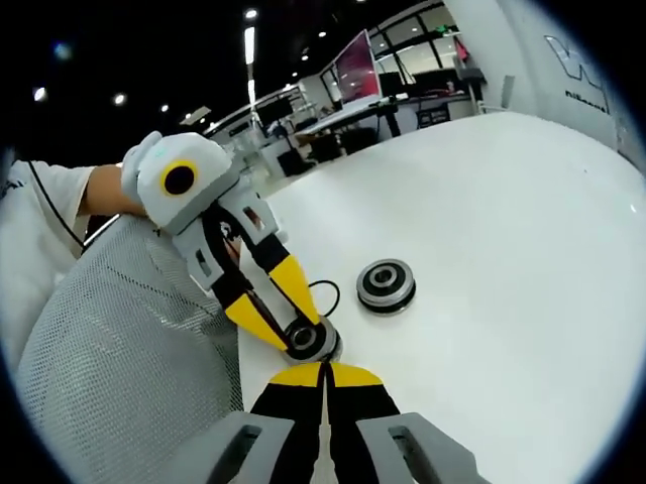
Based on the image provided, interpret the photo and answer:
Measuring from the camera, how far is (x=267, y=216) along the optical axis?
0.152 m

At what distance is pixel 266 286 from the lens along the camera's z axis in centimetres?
22.9

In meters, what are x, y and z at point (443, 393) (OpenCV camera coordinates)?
(0.068, 0.079, 0.090)

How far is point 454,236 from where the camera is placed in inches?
6.76

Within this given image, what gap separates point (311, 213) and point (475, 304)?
255 mm

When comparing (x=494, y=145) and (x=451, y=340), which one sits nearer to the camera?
(x=451, y=340)

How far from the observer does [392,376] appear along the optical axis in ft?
0.370

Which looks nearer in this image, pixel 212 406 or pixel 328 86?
pixel 212 406

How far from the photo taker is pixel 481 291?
123mm

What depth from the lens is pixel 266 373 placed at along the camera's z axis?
0.148m

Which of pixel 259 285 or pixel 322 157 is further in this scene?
pixel 322 157

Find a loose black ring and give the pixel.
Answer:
(325,294)

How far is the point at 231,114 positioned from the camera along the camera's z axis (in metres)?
3.553

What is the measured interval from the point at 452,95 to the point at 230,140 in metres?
3.878

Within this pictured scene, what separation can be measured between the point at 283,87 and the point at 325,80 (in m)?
0.907

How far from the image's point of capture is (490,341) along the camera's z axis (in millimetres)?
97

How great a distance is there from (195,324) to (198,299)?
37 mm

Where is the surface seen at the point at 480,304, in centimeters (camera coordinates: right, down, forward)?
(10.8, 3.3, 11.8)
